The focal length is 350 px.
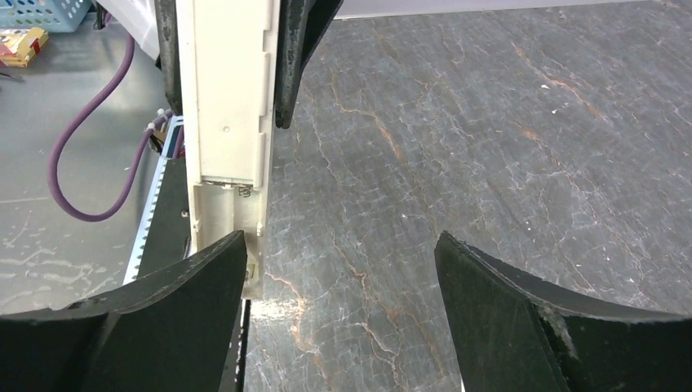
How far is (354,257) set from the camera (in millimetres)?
362

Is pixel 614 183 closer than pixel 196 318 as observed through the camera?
No

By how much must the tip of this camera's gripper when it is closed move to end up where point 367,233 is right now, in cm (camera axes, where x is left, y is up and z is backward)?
(-2.6, -2.2, -22.6)

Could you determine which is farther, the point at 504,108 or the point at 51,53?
the point at 51,53

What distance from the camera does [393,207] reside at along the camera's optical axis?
0.392 meters

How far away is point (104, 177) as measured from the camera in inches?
16.69

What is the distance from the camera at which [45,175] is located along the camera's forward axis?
16.85 inches

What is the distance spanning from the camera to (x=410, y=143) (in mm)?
438

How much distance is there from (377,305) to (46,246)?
0.361m

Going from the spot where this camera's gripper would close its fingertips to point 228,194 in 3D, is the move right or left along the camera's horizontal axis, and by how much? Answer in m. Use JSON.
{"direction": "left", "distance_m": 0.039}

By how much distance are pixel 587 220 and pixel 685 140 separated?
186mm

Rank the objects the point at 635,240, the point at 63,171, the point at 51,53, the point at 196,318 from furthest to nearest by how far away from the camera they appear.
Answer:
the point at 51,53 → the point at 63,171 → the point at 635,240 → the point at 196,318

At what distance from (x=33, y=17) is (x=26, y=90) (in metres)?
0.133

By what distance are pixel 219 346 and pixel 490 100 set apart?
18.22 inches

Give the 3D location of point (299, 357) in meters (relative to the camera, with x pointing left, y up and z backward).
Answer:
(0.040, -0.143, -0.315)

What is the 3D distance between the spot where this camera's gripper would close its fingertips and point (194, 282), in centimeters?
6.7

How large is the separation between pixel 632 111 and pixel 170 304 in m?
0.571

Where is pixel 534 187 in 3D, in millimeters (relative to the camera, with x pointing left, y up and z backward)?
(-215, 11, -397)

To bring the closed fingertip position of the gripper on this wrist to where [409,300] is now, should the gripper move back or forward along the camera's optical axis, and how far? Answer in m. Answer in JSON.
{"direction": "forward", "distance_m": 0.188}

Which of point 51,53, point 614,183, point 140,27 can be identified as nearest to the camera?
point 140,27

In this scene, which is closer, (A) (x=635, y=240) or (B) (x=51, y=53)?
(A) (x=635, y=240)

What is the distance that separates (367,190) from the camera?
404mm

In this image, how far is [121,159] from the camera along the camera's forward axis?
0.438 m

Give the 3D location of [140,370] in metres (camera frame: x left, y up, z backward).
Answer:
(0.042, -0.035, -0.071)

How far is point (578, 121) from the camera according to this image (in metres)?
0.447

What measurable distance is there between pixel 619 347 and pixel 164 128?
1.675 feet

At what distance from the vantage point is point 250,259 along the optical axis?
14.0 centimetres
